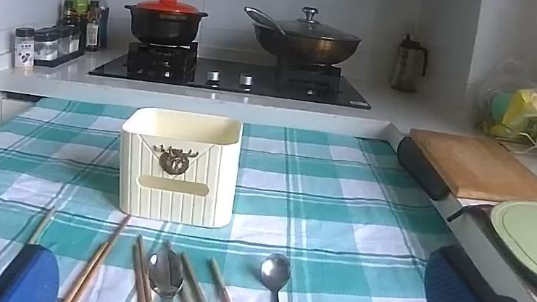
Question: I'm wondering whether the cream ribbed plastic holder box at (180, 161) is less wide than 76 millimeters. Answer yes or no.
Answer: no

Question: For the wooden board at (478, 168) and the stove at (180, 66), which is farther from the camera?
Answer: stove

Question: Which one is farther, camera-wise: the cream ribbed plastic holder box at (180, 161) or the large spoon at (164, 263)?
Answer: cream ribbed plastic holder box

